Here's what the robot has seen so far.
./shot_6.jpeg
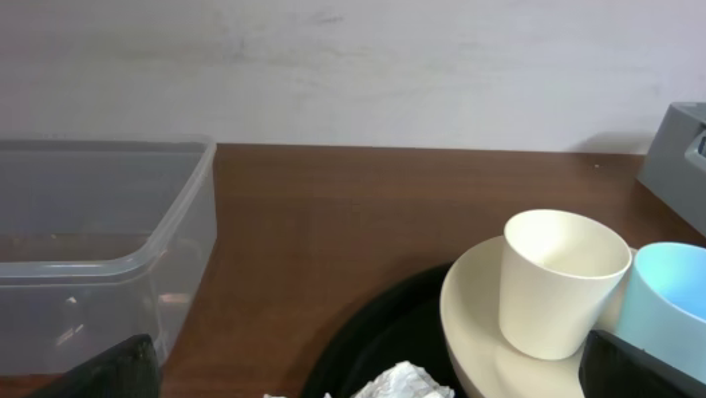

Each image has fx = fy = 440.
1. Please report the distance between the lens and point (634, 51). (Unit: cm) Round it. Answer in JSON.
{"result_cm": 56}
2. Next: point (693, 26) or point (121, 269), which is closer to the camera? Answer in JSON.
{"result": "point (121, 269)"}
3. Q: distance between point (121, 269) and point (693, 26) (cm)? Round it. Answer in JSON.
{"result_cm": 70}
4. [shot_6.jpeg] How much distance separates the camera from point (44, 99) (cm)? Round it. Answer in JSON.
{"result_cm": 58}
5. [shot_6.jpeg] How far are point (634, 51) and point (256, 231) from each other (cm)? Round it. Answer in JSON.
{"result_cm": 54}
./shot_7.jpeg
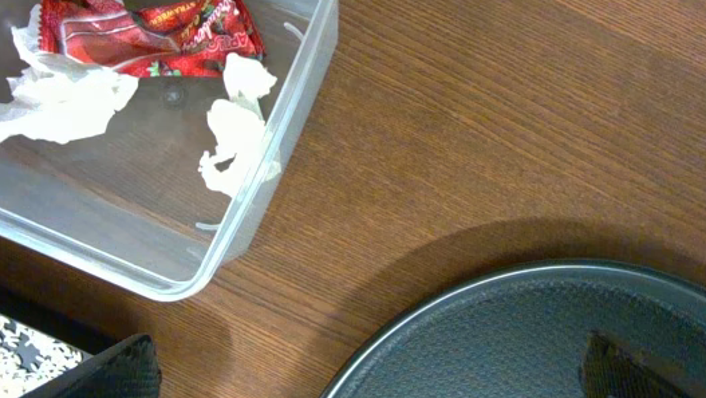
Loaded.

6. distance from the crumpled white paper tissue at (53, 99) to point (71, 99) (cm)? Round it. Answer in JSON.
{"result_cm": 1}
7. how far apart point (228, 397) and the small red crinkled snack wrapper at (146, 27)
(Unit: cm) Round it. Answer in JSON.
{"result_cm": 24}
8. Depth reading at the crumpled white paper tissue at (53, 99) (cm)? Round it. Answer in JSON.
{"result_cm": 27}
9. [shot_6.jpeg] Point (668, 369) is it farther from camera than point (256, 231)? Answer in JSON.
{"result": false}
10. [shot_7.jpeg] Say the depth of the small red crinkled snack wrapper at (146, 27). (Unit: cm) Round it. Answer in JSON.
{"result_cm": 27}
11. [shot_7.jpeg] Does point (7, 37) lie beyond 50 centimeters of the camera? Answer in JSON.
{"result": false}
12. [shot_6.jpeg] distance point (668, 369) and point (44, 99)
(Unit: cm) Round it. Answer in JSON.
{"result_cm": 71}
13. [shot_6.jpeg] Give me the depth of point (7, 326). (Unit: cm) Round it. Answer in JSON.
{"result_cm": 26}
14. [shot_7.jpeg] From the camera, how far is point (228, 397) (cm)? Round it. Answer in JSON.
{"result_cm": 29}
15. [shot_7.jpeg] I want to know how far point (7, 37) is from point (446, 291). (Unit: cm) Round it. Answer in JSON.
{"result_cm": 34}
